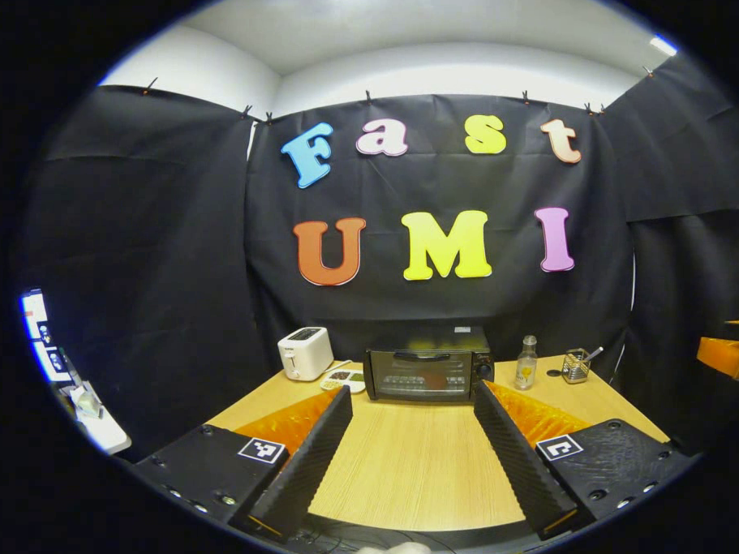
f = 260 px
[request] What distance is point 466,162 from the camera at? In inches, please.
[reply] approximately 35.3 inches
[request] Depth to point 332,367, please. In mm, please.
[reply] approximately 914 millimeters
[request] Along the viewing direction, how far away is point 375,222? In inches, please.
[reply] approximately 39.3 inches
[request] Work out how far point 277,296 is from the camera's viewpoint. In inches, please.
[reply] approximately 42.2 inches
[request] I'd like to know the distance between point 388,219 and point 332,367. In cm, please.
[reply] approximately 67.4 centimeters
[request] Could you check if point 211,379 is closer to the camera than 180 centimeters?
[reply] yes
